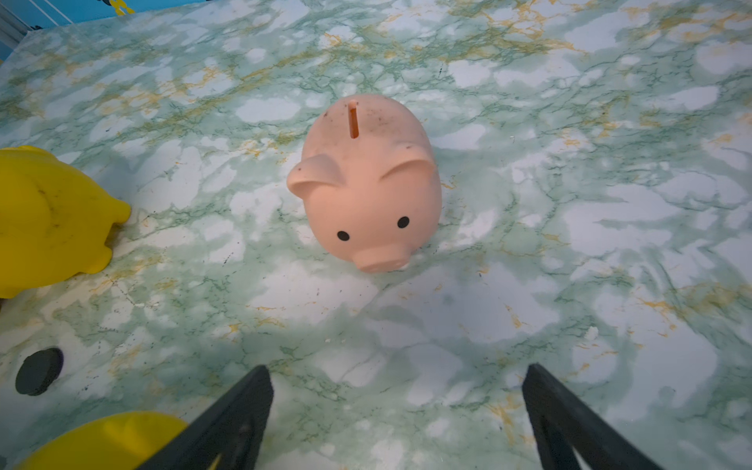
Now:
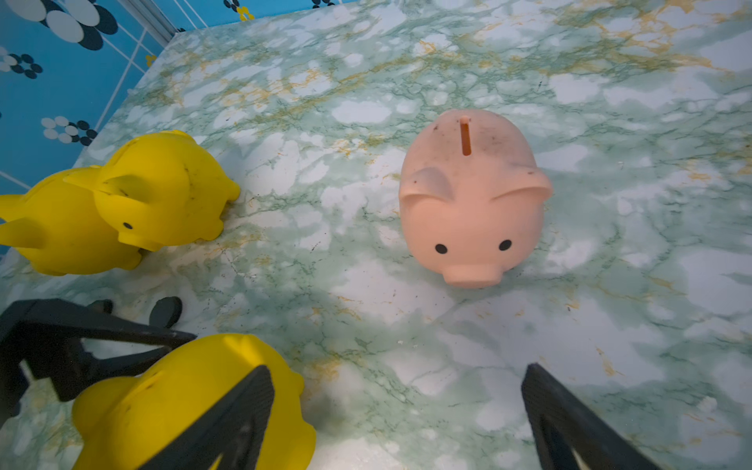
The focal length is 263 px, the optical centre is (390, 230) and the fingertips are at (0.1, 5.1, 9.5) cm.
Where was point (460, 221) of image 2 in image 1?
[355, 204]
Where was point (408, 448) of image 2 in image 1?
[344, 445]
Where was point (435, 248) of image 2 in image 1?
[337, 236]
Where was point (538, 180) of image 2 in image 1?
[416, 153]
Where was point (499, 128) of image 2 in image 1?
[386, 109]
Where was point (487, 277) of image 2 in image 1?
[394, 256]
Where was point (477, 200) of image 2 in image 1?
[368, 181]
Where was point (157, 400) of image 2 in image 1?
out of view
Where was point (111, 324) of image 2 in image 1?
out of view
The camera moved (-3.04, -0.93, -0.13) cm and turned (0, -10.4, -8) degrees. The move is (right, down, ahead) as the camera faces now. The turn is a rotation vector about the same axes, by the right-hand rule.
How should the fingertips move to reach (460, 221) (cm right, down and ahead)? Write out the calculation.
Same point in image 1: (355, 204)
Lens distortion: small
With the camera's turn undone = (355, 204) rotated by (0, 10.4, 8) degrees = (407, 203)
Disparity in x = 407 - 460 = -53 px
Pixels from centre = 407 - 390 = 17 px
Depth = (focal length · move right - pixels from centre · move ahead) / disparity = (263 · (-3.04) - 17 · (-0.13)) / (-53) = (-799.52 - (-2.21)) / (-53) = -797.31 / (-53) = 15.0 cm
Right of the camera = (x - centre x) · depth / focal length = (460 - 390) · 15.0 / 263 = 4.0 cm
Down from the camera = (y - centre y) · depth / focal length = (221 - 230) · 15.0 / 263 = -0.5 cm
Offset = (right, down, depth) - fingertips = (4.0, -0.5, 15.0) - (0.1, 5.1, 9.5) = (3.9, -5.6, 5.5) cm
Between the fingers? no
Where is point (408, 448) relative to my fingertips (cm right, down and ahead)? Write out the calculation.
Same point in image 1: (344, 445)
Lens distortion: small
With the camera's turn undone = (344, 445) rotated by (0, 10.4, 8) degrees = (363, 435)
Disparity in x = 363 - 408 = -45 px
Pixels from centre = 363 - 390 = -27 px
Depth = (focal length · move right - pixels from centre · move ahead) / disparity = (263 · (-3.04) - (-27) · (-0.13)) / (-45) = (-799.52 - 3.51) / (-45) = -803.03 / (-45) = 17.8 cm
Right of the camera ≈ 1.2 cm
Down from the camera ≈ 13.8 cm
Offset = (right, down, depth) - fingertips = (1.2, 13.8, 17.8) - (0.1, 5.1, 9.5) = (1.1, 8.7, 8.3) cm
Between the fingers? no
